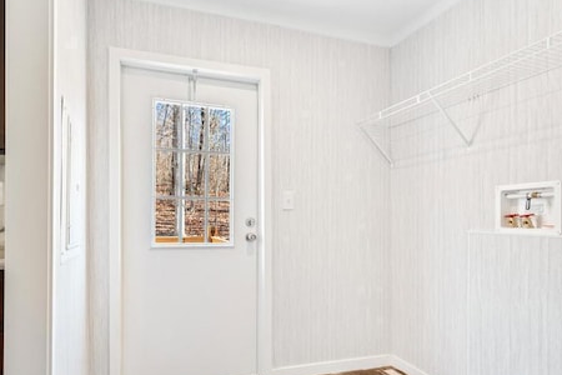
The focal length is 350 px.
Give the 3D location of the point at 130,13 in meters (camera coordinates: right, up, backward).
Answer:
(-0.92, 1.05, -2.10)

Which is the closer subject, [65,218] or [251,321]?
[65,218]

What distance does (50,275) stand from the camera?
3.74 ft

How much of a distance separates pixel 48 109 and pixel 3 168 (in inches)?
32.2

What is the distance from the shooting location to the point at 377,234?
107 inches

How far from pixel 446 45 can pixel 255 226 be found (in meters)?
1.67

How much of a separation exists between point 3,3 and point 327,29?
1.96 meters

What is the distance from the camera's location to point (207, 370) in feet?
7.08

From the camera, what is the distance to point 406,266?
258 cm

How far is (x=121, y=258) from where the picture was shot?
202 centimetres

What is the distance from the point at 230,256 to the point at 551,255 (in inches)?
66.0

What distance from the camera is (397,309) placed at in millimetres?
2628

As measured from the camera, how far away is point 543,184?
1795mm

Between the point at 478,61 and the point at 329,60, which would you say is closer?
the point at 478,61

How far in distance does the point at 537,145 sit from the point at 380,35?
141 cm

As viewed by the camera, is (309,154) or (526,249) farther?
(309,154)

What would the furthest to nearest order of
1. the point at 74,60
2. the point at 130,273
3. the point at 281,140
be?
the point at 281,140, the point at 130,273, the point at 74,60

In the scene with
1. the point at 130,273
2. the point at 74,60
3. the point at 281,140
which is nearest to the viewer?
the point at 74,60

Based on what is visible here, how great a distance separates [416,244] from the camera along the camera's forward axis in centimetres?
251

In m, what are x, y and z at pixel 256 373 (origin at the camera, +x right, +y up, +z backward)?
(-0.17, -1.27, -2.29)

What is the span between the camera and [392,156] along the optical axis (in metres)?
2.77

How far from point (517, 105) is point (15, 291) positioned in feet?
7.94

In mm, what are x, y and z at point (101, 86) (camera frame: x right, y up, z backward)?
(-1067, 591, -2001)
